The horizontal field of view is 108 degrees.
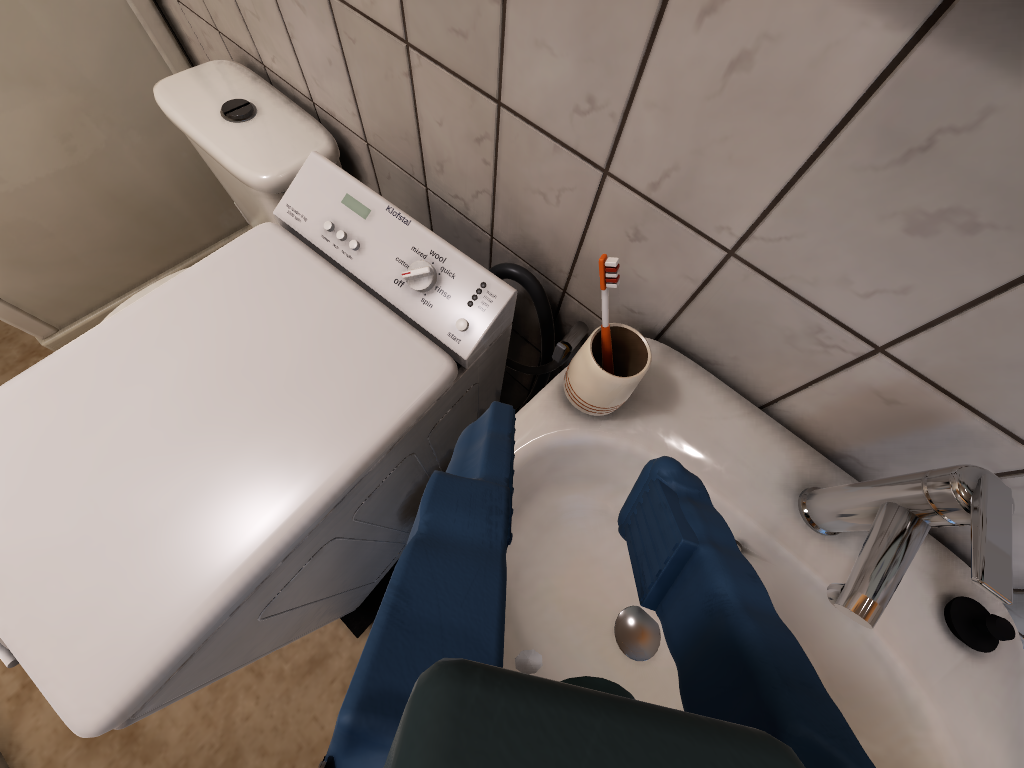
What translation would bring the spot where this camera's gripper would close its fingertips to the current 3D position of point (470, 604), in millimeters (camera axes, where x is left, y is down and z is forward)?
(4, 13, -88)

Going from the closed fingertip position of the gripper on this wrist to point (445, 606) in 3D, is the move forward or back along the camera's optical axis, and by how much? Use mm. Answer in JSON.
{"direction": "back", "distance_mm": 89}

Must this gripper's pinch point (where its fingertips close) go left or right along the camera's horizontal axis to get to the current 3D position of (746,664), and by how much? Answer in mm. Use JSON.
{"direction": "right", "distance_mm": 50}

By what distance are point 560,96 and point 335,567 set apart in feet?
2.306

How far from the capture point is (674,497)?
123mm

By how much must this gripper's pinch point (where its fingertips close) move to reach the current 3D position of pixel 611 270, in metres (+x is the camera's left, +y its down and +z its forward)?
(-0.085, -0.117, 0.159)

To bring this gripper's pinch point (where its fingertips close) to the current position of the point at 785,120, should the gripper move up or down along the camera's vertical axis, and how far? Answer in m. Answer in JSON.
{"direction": "up", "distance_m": 0.213}

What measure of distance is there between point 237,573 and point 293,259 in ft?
1.318

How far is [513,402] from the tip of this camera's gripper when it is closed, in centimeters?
92.9

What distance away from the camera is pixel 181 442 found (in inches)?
16.52

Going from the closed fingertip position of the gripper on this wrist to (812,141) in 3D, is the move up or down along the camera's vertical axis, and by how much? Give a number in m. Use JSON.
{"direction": "up", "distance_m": 0.197}

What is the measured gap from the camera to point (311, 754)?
925 millimetres

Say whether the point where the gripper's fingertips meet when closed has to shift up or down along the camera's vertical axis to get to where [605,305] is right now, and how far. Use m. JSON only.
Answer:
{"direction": "up", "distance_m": 0.094}

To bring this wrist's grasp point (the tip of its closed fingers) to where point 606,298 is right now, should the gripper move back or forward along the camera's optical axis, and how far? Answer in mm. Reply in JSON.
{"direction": "forward", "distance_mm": 184}

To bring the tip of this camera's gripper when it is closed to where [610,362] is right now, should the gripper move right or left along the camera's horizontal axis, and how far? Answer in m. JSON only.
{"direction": "right", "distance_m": 0.104}

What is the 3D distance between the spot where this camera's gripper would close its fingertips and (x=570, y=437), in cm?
29.3

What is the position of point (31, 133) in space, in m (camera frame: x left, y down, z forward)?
(1.070, -0.558, 0.833)

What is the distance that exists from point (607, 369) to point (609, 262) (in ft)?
0.405

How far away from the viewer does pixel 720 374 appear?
0.474 metres

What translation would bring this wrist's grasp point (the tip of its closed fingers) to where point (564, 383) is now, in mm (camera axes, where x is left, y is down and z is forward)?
(-63, -24, 283)
